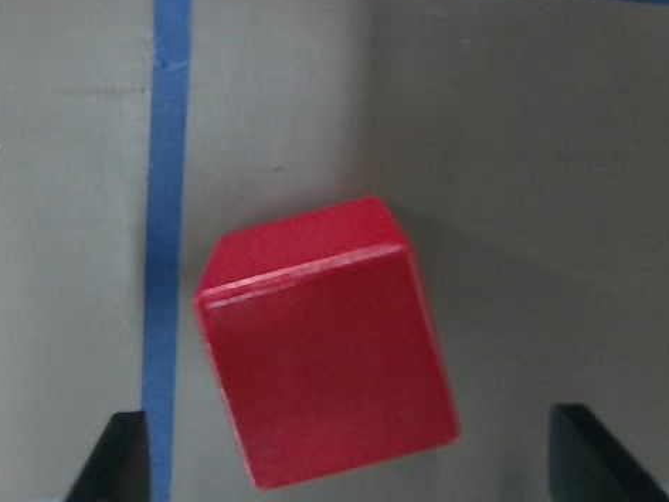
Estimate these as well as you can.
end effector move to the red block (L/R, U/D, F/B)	Left by 1 centimetre, then up by 3 centimetres, then back by 2 centimetres.
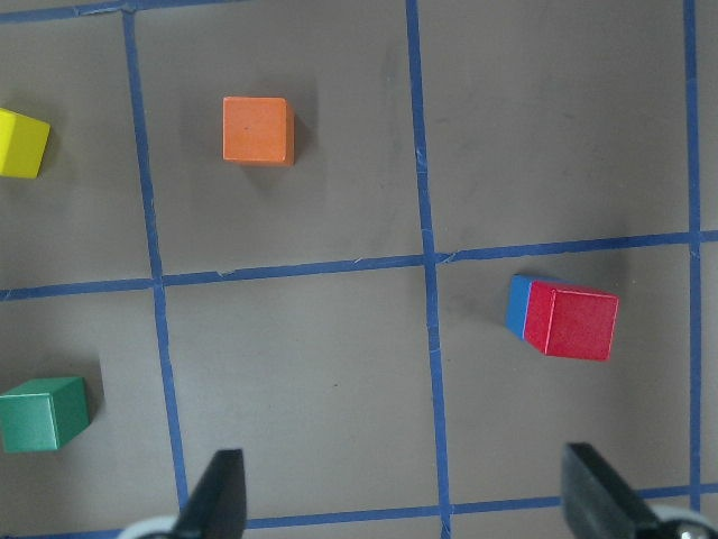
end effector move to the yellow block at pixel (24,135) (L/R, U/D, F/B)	Left by 29 centimetres, then up by 14 centimetres, then forward by 28 centimetres.
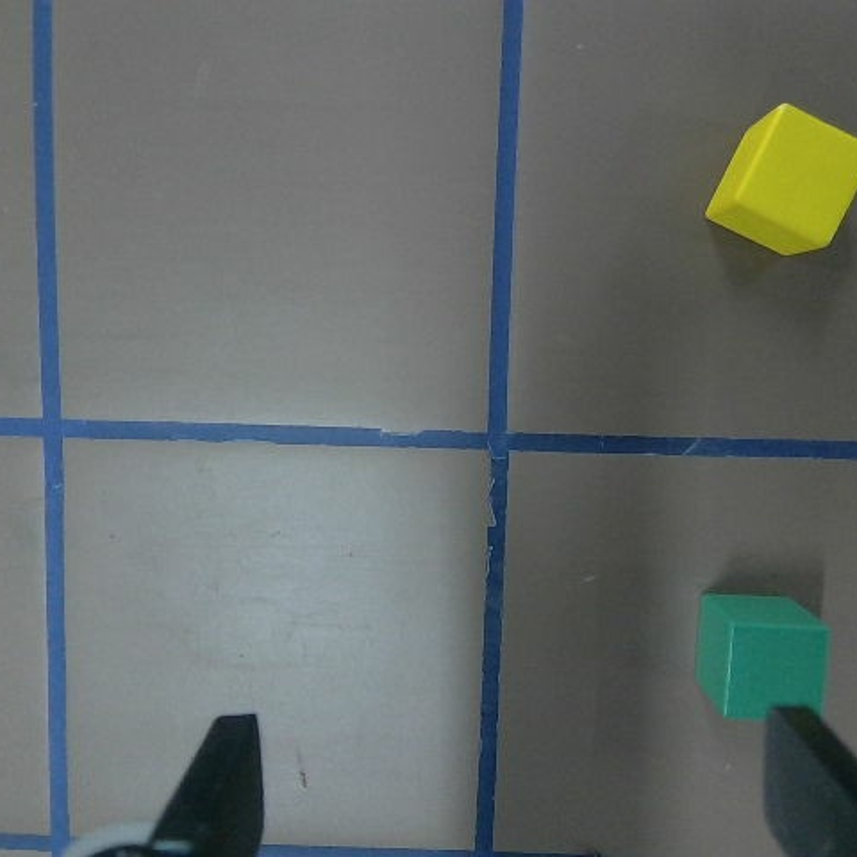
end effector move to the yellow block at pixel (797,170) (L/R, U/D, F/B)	Right by 15 centimetres, then up by 15 centimetres, then forward by 24 centimetres.
